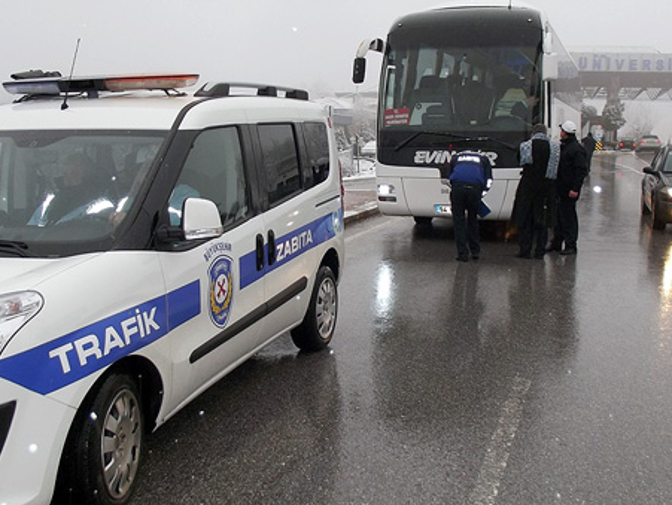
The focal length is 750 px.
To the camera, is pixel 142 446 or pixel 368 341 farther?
pixel 368 341

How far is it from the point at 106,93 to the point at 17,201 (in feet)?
3.40

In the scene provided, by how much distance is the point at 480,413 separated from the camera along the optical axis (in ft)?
14.7

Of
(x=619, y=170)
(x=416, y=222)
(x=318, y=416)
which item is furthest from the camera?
(x=619, y=170)

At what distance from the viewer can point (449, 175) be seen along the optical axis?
1080 centimetres

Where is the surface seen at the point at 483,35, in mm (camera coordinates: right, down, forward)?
(2191, -3233, 10940)

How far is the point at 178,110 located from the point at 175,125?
0.14 meters

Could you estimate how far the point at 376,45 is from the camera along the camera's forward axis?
11.7 meters

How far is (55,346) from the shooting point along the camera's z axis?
9.41 ft

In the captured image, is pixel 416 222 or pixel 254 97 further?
pixel 416 222

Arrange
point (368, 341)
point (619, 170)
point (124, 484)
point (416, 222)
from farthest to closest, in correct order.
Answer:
point (619, 170) → point (416, 222) → point (368, 341) → point (124, 484)

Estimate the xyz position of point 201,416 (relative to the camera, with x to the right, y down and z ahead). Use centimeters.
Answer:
(-78, 95, 442)

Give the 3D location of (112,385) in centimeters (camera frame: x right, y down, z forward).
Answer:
(-93, 55, 319)

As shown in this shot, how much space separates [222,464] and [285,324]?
1.39 meters

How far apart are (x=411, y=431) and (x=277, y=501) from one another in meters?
1.06

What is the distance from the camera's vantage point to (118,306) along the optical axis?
319 centimetres

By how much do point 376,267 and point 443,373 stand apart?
418 centimetres

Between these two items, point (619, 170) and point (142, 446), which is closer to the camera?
point (142, 446)

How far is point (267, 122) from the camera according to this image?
4913 millimetres

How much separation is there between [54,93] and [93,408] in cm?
217

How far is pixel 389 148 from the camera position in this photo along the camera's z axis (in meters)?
11.2

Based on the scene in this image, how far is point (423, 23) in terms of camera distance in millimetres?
11275

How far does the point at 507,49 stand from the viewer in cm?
1083
